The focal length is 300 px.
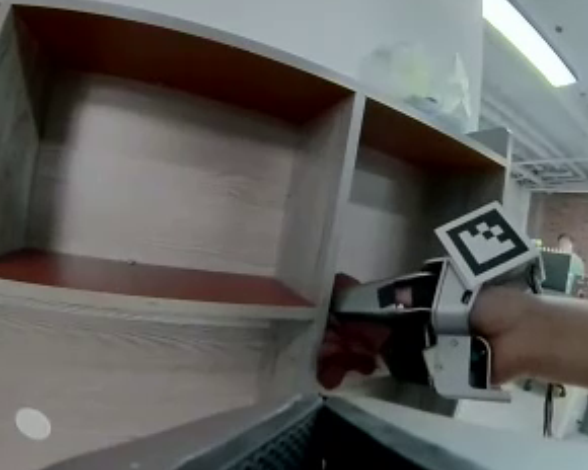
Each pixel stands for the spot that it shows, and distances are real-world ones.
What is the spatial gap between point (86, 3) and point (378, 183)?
1.330 feet

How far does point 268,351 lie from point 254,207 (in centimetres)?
18.0

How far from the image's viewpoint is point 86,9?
7.31 inches

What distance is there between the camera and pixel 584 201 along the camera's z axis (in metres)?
3.519

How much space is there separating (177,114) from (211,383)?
335 millimetres

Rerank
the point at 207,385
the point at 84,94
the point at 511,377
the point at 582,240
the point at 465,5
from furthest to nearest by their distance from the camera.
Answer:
the point at 582,240
the point at 465,5
the point at 207,385
the point at 84,94
the point at 511,377

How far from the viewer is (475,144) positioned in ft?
1.126

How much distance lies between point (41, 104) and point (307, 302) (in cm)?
35.0

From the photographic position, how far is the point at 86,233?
12.21 inches

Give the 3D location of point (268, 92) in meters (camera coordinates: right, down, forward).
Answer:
(-0.028, -0.151, 0.309)

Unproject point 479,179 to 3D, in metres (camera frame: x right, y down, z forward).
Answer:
(0.270, -0.084, 0.402)

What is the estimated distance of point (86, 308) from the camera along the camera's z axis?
1.008 feet

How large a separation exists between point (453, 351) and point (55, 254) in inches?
15.58

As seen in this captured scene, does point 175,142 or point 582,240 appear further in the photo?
point 582,240

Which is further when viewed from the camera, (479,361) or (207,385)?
(207,385)

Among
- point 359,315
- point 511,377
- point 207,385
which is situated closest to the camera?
point 511,377

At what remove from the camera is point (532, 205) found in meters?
4.404

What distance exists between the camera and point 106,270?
0.271 m

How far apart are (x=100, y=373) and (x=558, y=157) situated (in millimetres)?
5163

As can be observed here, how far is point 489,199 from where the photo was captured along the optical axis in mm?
382

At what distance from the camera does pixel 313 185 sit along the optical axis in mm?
323

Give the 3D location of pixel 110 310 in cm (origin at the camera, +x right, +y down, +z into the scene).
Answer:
(-21.0, 8.5, 31.8)

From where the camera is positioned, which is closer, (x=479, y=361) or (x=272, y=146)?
(x=479, y=361)
